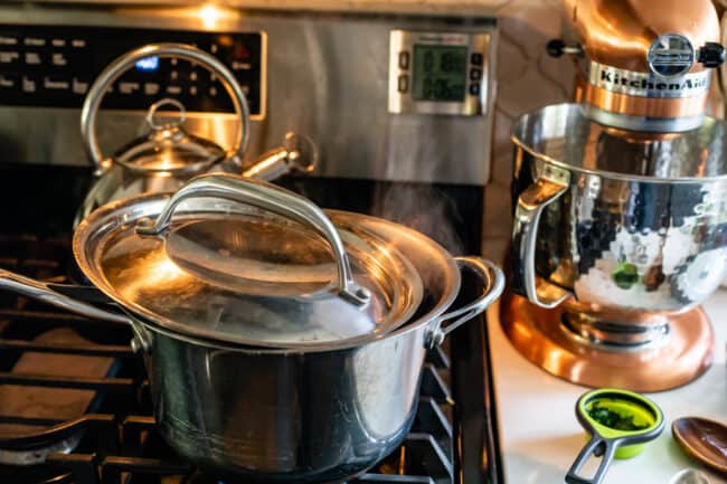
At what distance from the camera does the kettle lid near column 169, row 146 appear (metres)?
Close to 1.192 m.
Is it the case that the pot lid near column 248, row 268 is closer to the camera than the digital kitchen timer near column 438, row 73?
yes
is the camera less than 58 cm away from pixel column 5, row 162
no
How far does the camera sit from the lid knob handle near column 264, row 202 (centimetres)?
The camera is 91.6 cm from the lid knob handle near column 264, row 202.
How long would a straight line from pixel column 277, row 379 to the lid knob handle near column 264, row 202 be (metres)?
I get 0.123 m.
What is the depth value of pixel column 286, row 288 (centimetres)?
About 94.3 cm.
